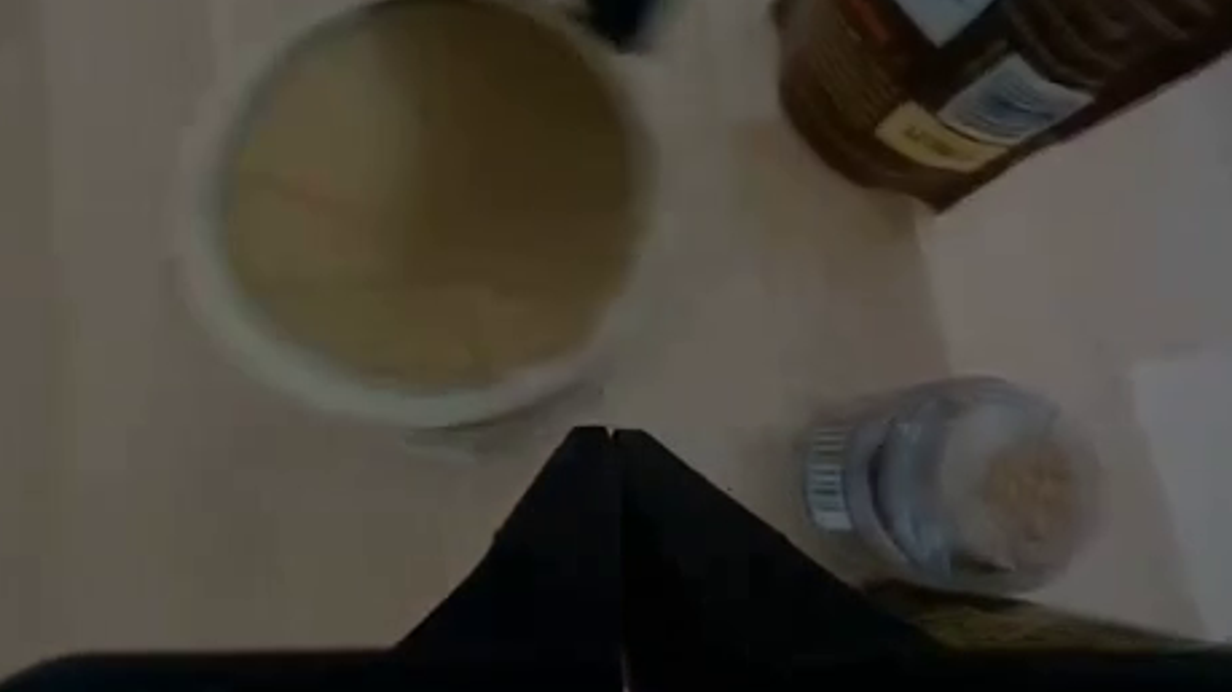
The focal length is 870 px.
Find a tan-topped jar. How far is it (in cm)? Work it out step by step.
Location: (422, 189)
Edges: (232, 116), (632, 287)
Span in pixels = √((632 - 232)² + (287 - 116)²) = 435 px
Actual span ≈ 5.3 cm
Depth = focal length × actual span / span in pixels = 870 × 5.3 / 435 = 10.6 cm
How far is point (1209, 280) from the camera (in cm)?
21.9
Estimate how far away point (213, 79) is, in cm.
22.3
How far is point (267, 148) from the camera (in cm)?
10.6
